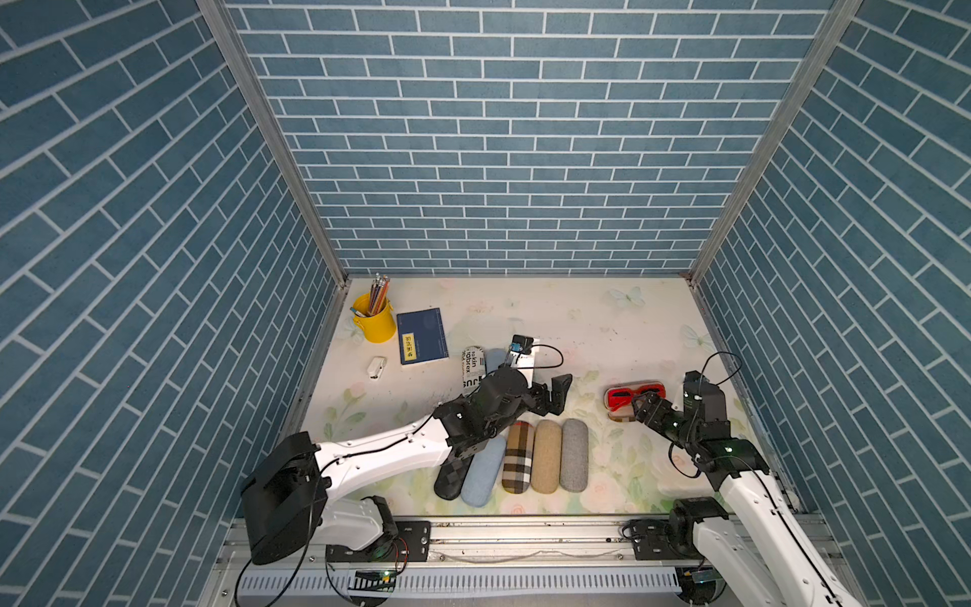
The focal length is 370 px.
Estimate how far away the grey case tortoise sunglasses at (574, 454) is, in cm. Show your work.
Real span ≈ 15.7 cm
Opposite edges: (574, 418), (574, 490)
Apparent span = 490 − 418 = 72 px
Distance = focal length × real span ÷ apparent span = 370 × 15.7 ÷ 72 = 80.7 cm
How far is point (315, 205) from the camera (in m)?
1.054
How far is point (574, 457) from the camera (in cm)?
82.8
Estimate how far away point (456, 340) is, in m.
1.072
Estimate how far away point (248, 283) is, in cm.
81.7
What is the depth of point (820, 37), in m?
0.752
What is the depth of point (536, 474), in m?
0.807
